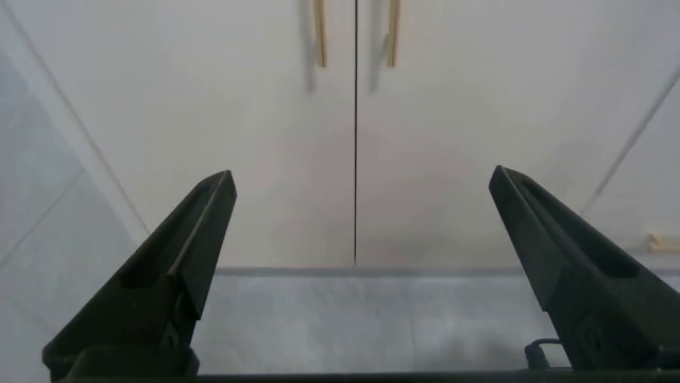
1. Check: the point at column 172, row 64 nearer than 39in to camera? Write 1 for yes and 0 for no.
1
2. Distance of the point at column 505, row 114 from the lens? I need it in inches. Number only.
18.5
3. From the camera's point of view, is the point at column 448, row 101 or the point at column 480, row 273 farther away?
point at column 480, row 273
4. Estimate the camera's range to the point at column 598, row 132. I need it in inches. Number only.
19.3
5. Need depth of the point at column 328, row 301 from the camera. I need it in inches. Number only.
32.6
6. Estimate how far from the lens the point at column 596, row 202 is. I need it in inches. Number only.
23.5
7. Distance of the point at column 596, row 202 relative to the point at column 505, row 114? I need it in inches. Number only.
11.3
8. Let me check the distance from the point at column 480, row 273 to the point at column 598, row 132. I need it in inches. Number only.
18.3
